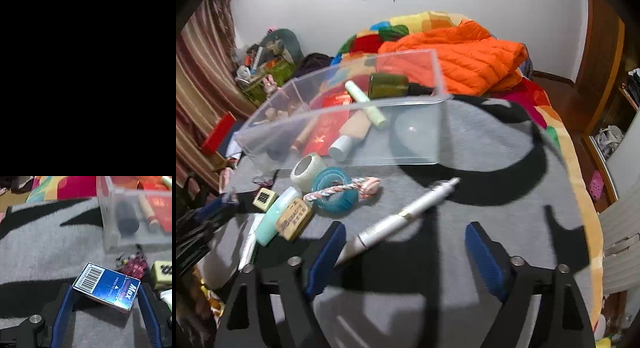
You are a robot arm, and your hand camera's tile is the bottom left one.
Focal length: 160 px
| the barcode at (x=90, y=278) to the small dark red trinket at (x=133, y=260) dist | 6.7 cm. |
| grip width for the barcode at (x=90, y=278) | 1.5 cm. |
